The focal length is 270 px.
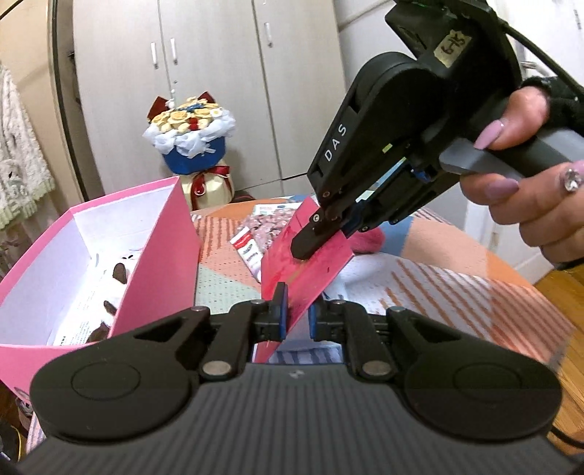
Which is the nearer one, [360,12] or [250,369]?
[250,369]

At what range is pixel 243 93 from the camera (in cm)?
91.6

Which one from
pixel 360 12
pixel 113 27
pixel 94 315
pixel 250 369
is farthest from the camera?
pixel 360 12

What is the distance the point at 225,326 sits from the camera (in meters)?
0.083

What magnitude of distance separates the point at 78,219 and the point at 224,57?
78.5 cm

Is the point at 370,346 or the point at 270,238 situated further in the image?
the point at 270,238

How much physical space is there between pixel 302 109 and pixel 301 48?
256 mm

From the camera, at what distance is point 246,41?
833mm

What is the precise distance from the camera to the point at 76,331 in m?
0.238

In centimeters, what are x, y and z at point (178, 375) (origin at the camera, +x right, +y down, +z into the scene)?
(-2.7, 3.5, 5.2)

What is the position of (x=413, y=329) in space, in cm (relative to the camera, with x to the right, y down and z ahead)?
(3.8, 3.3, 7.7)

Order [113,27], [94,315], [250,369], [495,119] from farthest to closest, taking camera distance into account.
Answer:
[113,27] > [94,315] > [495,119] > [250,369]

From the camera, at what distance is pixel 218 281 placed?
1.054 feet

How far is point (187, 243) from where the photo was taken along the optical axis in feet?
1.049

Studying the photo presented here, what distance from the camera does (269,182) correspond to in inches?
43.25

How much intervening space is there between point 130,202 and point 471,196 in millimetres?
396

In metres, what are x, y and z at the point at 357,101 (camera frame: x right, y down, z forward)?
(0.030, -0.058, 0.117)

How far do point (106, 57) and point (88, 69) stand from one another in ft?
0.270

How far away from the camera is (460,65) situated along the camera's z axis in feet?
0.309

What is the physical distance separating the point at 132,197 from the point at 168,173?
656 millimetres

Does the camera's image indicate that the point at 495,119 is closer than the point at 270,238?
Yes

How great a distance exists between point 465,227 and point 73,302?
0.883 m

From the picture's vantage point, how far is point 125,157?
0.840 meters
